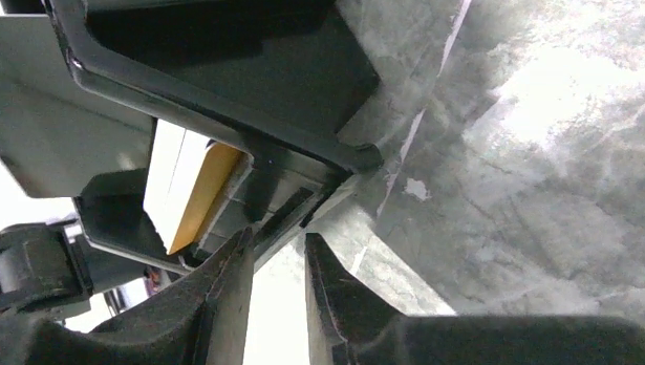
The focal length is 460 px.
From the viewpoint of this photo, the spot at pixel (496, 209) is 0.11 m away.
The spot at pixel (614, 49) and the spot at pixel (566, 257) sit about 0.04 m from each other.
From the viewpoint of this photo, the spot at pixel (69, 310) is 0.39 m away.
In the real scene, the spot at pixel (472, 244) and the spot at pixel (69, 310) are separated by 0.39 m, point to point.
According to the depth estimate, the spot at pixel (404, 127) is 0.13 m from the camera.
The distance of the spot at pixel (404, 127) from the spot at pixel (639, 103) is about 0.06 m.
